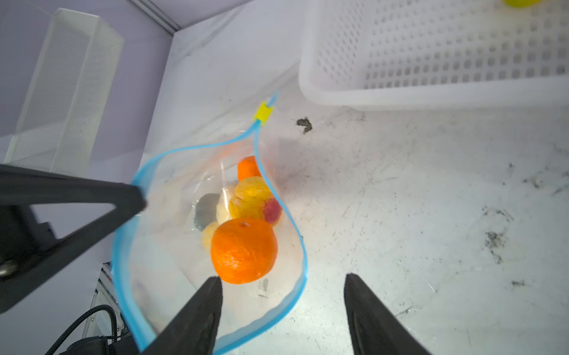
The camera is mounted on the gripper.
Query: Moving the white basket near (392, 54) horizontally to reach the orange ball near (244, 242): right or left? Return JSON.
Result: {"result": "left"}
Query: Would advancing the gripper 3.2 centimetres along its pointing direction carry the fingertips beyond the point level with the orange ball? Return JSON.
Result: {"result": false}
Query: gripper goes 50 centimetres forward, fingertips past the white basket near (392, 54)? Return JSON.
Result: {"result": true}
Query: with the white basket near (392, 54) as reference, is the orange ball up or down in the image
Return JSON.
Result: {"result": "down"}
